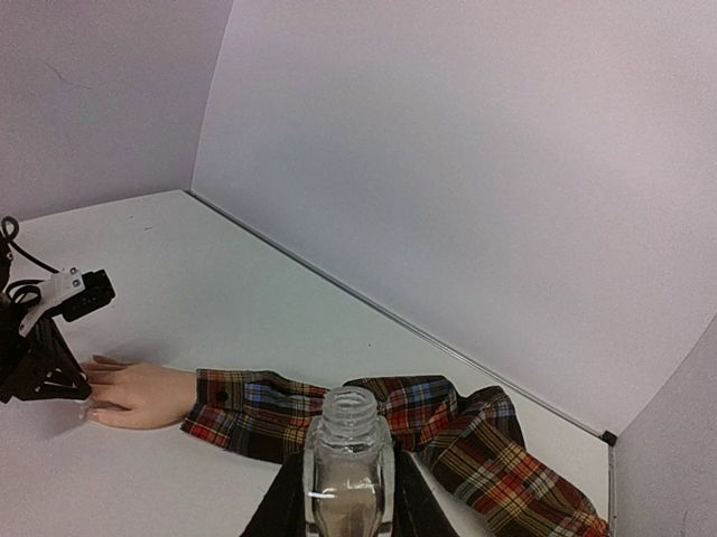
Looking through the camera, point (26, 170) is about 22 in away.
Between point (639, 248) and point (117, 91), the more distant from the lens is point (117, 91).
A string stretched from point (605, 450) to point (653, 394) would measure 5 in.
